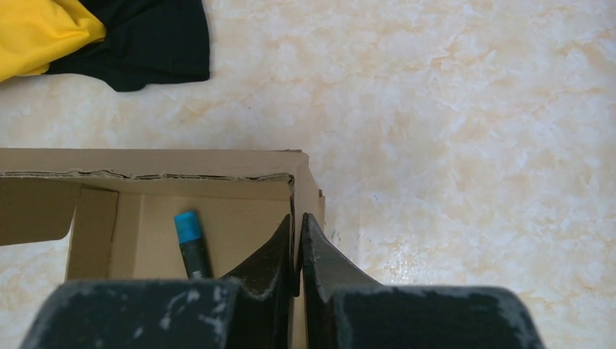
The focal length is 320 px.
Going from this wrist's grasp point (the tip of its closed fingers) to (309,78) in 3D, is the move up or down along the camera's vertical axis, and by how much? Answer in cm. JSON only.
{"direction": "up", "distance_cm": 14.3}

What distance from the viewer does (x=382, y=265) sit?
354 millimetres

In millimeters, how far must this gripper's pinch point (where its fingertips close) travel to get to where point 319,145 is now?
237

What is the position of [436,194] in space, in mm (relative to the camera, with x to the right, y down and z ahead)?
(148, 21, 361)

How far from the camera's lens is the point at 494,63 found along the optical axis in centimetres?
37.8

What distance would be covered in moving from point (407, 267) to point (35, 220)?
0.364 m

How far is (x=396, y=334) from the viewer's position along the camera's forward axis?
3.0 centimetres

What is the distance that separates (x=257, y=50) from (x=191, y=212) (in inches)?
8.58

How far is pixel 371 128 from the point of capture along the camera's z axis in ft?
1.236

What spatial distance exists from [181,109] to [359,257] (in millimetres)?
284

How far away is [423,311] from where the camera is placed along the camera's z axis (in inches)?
1.24

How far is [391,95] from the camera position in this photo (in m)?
0.380

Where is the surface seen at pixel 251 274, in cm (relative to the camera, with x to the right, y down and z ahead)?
(-1.4, 2.5, 7.9)

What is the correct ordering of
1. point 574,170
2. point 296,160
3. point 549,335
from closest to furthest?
point 296,160, point 549,335, point 574,170

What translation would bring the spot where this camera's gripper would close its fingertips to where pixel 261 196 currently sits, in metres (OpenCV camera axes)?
(-0.048, 0.002, 0.201)

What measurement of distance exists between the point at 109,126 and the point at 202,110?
0.405 feet

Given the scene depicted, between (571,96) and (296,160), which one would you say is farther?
(571,96)

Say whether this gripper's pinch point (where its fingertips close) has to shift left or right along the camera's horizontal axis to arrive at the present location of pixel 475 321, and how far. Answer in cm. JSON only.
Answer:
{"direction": "right", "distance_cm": 2.1}

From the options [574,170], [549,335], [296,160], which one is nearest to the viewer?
[296,160]

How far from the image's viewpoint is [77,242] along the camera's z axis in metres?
0.327

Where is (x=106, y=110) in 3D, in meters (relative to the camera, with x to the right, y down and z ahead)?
(-0.262, -0.085, 0.403)

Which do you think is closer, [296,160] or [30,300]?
[296,160]

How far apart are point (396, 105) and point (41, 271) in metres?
0.478

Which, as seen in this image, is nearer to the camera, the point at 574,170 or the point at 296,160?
the point at 296,160

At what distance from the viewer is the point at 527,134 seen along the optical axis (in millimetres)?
363

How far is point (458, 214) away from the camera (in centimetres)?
35.6

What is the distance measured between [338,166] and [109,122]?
11.78 inches
